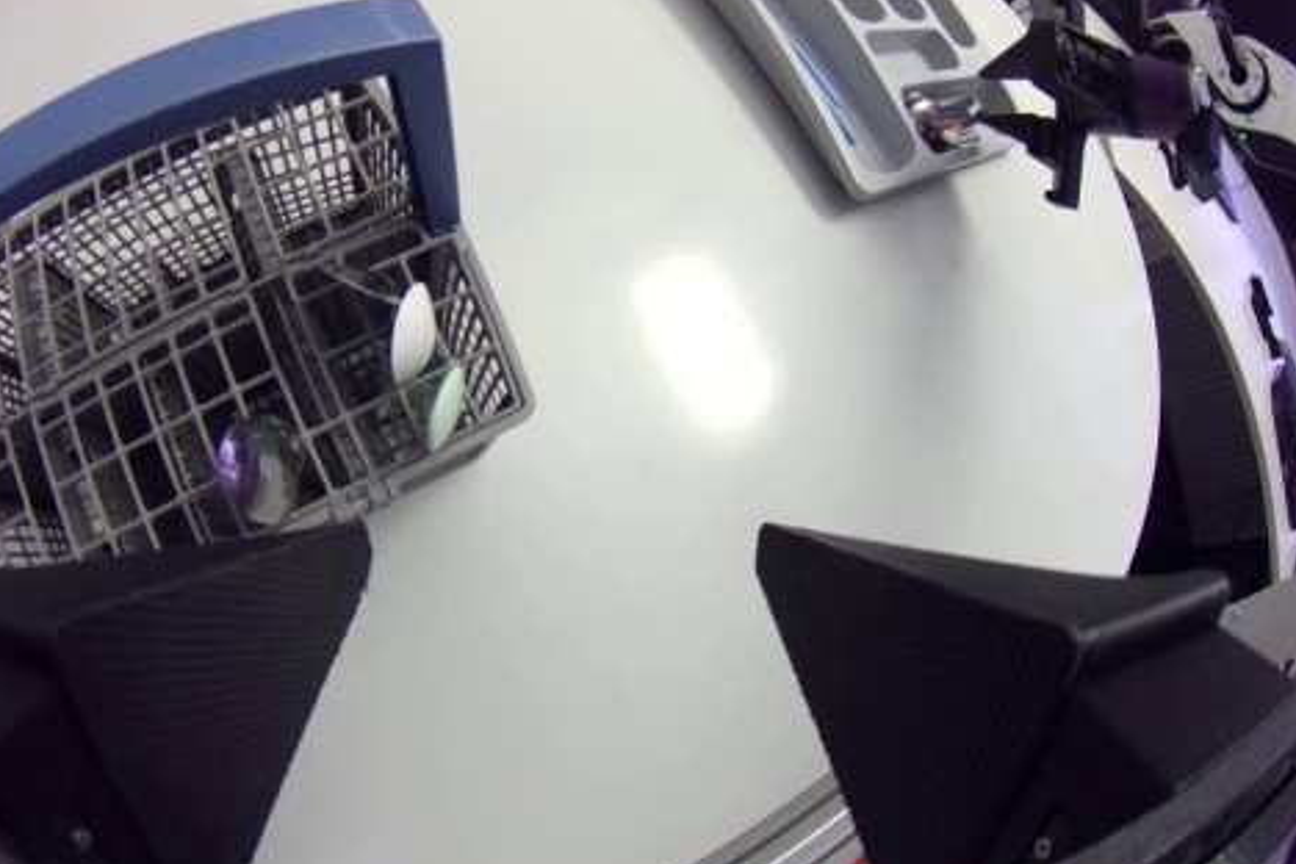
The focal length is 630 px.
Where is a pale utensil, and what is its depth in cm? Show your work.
Pixel: (419, 339)
Edge pixels: (414, 283), (414, 378)
Apparent size = 378 - 283 = 95 px
Real size ~ 2.6 cm
Distance = focal length * real size / apparent size = 630 * 2.6 / 95 = 17.2 cm
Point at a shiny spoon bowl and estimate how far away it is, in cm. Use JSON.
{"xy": [247, 469], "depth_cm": 14.4}
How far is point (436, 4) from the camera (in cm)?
35.7
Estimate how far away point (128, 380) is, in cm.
15.9
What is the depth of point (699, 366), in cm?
33.4
